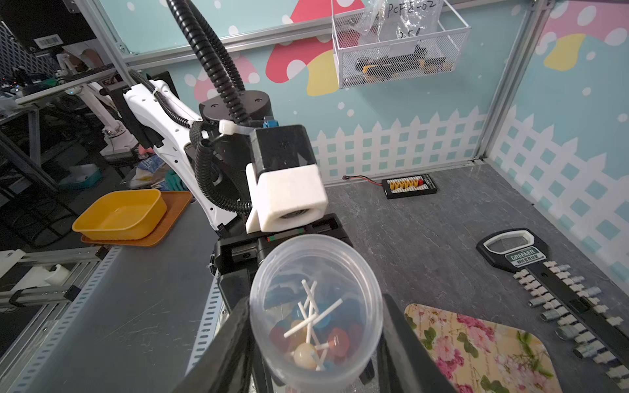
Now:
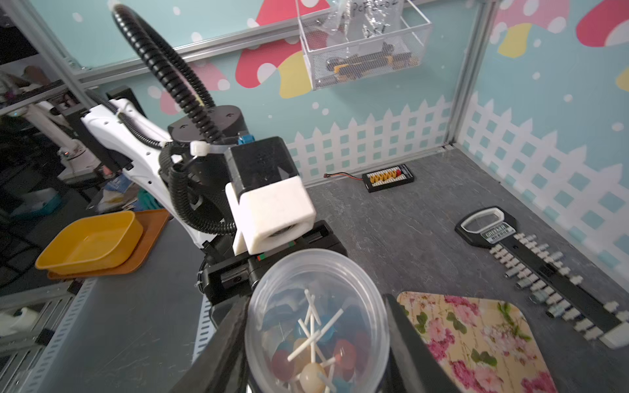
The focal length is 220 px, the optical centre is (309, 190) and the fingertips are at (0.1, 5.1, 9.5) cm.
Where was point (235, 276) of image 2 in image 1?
[244, 252]
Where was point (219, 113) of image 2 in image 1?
[248, 97]
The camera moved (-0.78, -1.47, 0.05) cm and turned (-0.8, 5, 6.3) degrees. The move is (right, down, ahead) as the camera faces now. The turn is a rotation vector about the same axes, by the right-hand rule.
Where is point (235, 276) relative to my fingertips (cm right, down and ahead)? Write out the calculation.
In image 1: (244, 252)
Lens distortion: small, but non-square pixels can throw off triangulation
Estimated depth: about 15.5 cm
Right of the camera: about -5.2 cm
Down from the camera: about 5.6 cm
Offset = (right, down, depth) - fingertips = (-5.2, 5.6, 15.5) - (0.1, 5.1, 9.5) = (-5.3, 0.5, 6.0) cm
If I closed now, would that point be between the fingertips? no
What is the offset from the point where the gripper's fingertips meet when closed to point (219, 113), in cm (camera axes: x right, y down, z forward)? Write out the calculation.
In image 1: (248, 97)
Lens distortion: small, but non-square pixels can throw off triangulation
Estimated depth: about 19.6 cm
Right of the camera: about -8.1 cm
Down from the camera: about -6.4 cm
Offset = (right, down, depth) - fingertips = (-8.1, -6.4, 19.6) - (0.1, 5.1, 9.5) = (-8.2, -11.5, 10.1) cm
If I closed now, would that point be between the fingertips? no
